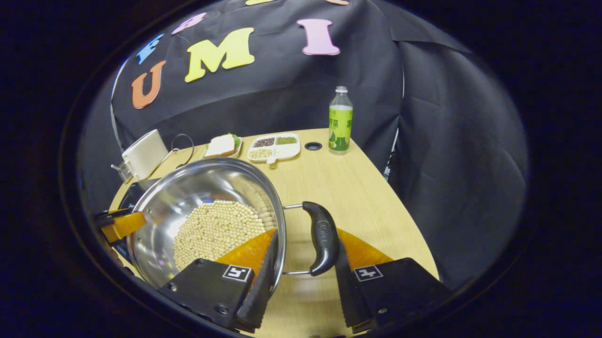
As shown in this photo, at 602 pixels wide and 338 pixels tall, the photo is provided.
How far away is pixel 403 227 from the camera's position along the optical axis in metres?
0.21

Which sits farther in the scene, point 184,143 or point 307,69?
point 184,143

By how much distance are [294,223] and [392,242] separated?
0.18 meters

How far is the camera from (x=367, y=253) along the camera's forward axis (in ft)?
0.28

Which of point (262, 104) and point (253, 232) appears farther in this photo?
point (262, 104)

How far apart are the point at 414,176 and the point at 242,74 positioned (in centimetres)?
99.7

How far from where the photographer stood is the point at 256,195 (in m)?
0.20

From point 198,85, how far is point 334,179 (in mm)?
778

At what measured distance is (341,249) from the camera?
9.8 centimetres

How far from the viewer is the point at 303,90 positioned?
1.935 ft

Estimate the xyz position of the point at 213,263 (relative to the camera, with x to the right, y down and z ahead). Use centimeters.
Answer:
(-5.3, 6.1, 6.3)

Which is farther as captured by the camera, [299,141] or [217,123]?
[217,123]

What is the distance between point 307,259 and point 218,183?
0.20 m

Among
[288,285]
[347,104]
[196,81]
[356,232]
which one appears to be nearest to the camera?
[288,285]

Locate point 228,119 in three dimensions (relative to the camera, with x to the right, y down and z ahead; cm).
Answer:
(-35.3, -29.5, 62.5)

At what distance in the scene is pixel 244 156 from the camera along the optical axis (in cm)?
45.6

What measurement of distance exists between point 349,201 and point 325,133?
1.159 ft

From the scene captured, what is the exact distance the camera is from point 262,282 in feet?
0.20

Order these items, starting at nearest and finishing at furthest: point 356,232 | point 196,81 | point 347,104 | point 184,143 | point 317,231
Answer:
point 317,231 → point 356,232 → point 347,104 → point 196,81 → point 184,143

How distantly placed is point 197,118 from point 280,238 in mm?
788

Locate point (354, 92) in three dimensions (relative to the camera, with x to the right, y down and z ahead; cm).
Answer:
(24.7, -43.0, 59.0)

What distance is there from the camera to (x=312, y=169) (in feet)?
1.23

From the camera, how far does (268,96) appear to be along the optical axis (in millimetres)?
588
